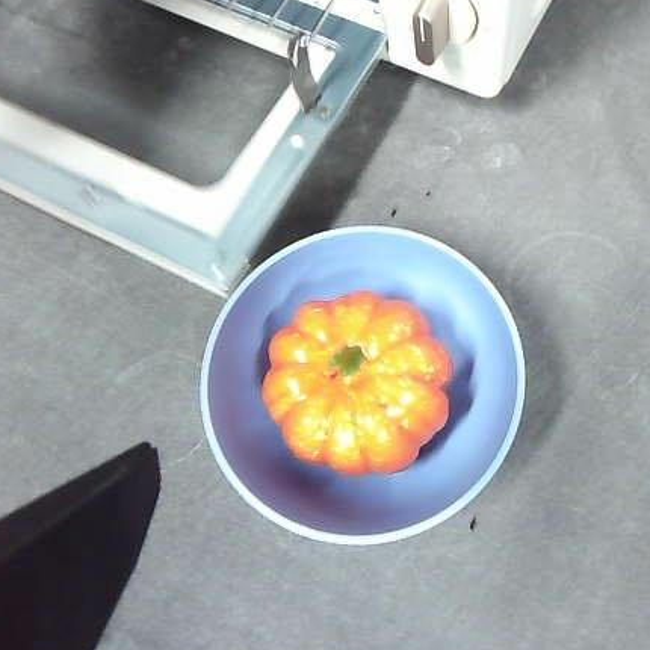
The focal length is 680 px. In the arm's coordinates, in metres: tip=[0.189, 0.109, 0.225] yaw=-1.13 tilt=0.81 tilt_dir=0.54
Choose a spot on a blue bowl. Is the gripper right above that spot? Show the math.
Blue bowl: at (324, 505)
Going straight down, the gripper lands at: (451, 554)
Gap right in the image ≈ -0.052 m
Gap up in the image ≈ 0.017 m
Image right, in the arm's axes = (cos(yaw), sin(yaw)) = (cos(-1.13), sin(-1.13)) = (0.427, -0.904)
Image up, in the arm's axes = (-sin(yaw), cos(yaw)) = (0.904, 0.427)
Move = gap right · image right + gap up · image up = -0.052 · (0.427, -0.904) + 0.017 · (0.904, 0.427) = (-0.007, 0.054) m
Target = tip + move = (0.189, 0.109) + (-0.007, 0.054) = (0.182, 0.163) m
Distance to move = √((-0.007)² + 0.054²) = 0.054 m
Lined up (within 0.02 m)? 0.054 ≥ 0.02, so no
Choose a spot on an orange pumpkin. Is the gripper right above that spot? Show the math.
Orange pumpkin: at (357, 377)
Going straight down, the gripper lands at: (451, 554)
Gap right in the image ≈ -0.035 m
Gap up in the image ≈ 0.064 m
Image right, in the arm's axes = (cos(yaw), sin(yaw)) = (cos(-1.13), sin(-1.13)) = (0.427, -0.904)
Image up, in the arm's axes = (-sin(yaw), cos(yaw)) = (0.904, 0.427)
Move = gap right · image right + gap up · image up = -0.035 · (0.427, -0.904) + 0.064 · (0.904, 0.427) = (0.043, 0.059) m
Target = tip + move = (0.189, 0.109) + (0.043, 0.059) = (0.232, 0.168) m
Distance to move = √(0.043² + 0.059²) = 0.073 m
Lined up (within 0.02 m)? 0.073 ≥ 0.02, so no
